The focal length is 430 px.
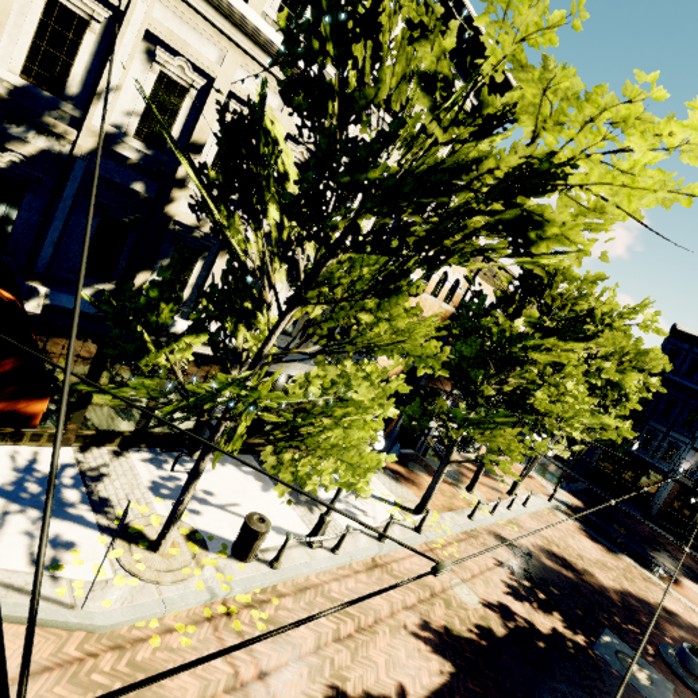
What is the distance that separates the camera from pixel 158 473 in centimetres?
1119

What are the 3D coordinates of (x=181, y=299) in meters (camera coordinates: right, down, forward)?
(-2.89, -0.88, 7.58)

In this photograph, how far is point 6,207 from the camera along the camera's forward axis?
7.92 meters

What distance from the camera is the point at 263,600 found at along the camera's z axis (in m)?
9.21

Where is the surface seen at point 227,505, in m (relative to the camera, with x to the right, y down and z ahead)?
(-3.06, 3.96, 11.24)

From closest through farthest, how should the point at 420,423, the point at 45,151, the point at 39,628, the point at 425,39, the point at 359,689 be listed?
1. the point at 425,39
2. the point at 39,628
3. the point at 45,151
4. the point at 359,689
5. the point at 420,423

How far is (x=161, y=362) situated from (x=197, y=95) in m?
5.70

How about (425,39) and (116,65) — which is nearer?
(425,39)

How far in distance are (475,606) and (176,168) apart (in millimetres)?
13617

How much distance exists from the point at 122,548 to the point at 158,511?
1.42m

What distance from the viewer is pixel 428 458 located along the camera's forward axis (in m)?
21.7

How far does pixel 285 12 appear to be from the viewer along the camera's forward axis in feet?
21.6

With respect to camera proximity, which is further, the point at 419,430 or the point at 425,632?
the point at 419,430

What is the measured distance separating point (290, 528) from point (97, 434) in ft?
17.6

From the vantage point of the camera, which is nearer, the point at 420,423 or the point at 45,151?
the point at 45,151

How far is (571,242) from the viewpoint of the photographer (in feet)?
19.0

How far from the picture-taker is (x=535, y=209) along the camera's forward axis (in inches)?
224

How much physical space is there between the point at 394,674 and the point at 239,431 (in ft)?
22.3

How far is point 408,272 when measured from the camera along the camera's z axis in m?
5.63

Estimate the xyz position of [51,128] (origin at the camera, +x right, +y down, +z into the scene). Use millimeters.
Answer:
(-5226, -3892, 7673)

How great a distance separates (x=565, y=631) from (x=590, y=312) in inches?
381

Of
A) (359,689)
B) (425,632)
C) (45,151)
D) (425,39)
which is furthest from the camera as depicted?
(425,632)

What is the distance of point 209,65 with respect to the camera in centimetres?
864
